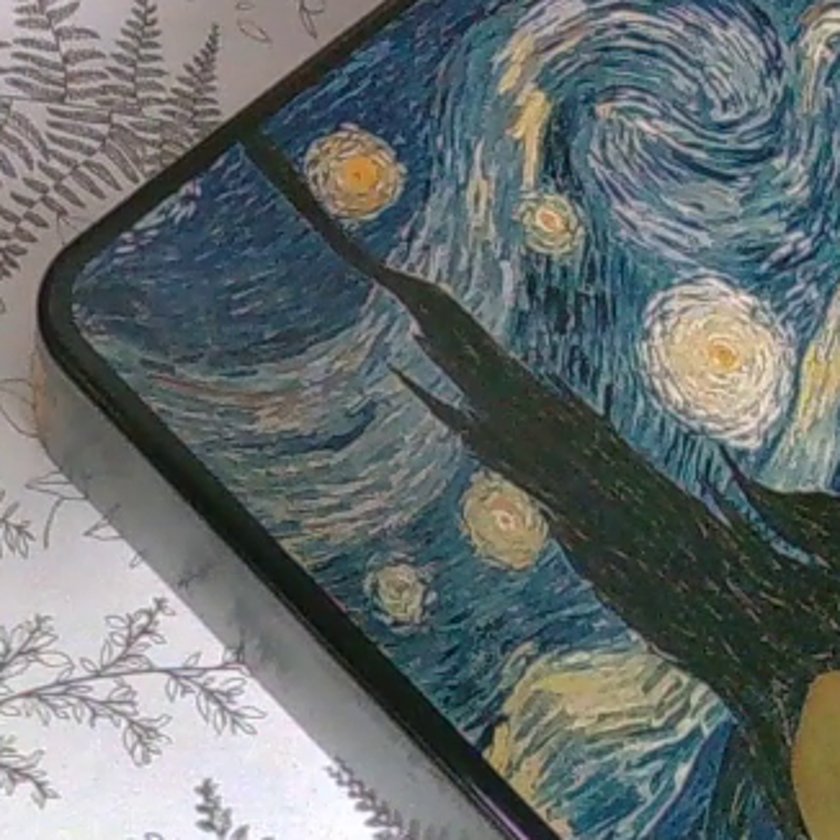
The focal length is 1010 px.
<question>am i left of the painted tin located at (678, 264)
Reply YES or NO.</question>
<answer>YES</answer>
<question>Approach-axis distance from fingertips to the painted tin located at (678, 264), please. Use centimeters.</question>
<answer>10.5</answer>
